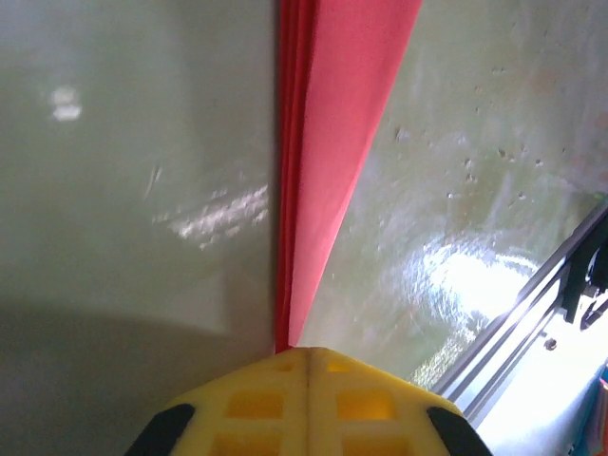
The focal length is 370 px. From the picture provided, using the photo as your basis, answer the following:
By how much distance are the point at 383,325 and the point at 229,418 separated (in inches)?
2.79

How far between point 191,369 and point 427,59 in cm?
9.4

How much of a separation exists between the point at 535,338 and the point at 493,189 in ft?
0.58

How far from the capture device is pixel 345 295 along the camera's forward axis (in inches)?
4.08

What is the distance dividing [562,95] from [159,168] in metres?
0.18

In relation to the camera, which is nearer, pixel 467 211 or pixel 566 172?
pixel 467 211

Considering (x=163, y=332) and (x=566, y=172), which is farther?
(x=566, y=172)

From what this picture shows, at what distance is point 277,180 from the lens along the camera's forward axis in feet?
0.25

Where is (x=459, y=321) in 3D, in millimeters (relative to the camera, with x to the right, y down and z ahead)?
(68, 41, 163)

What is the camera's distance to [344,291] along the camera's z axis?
0.337 feet

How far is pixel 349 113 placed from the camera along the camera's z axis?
0.273 feet

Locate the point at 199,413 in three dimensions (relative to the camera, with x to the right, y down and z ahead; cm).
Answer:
(-1.8, 3.1, 6.2)

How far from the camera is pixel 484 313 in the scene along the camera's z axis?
182 millimetres

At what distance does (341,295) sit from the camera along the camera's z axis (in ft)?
0.34

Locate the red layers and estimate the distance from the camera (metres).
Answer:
[323,142], 0.081 metres

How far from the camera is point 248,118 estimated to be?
0.225 feet

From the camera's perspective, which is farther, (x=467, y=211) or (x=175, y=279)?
(x=467, y=211)

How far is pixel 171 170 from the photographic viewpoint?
0.06 m
